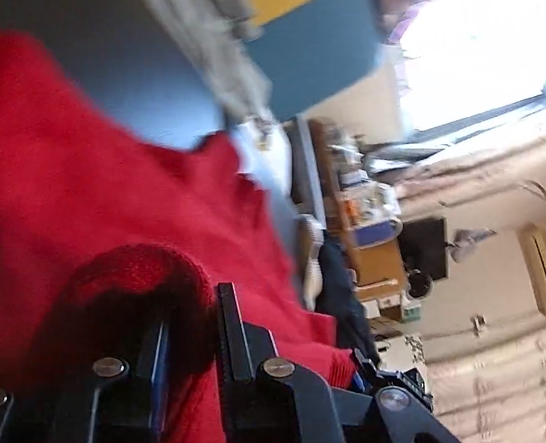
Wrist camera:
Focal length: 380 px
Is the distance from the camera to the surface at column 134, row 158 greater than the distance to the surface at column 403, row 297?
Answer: no
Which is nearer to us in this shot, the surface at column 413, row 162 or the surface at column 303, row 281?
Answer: the surface at column 303, row 281
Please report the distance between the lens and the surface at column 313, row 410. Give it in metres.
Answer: 0.067 meters
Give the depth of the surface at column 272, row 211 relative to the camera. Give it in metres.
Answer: 0.538 meters
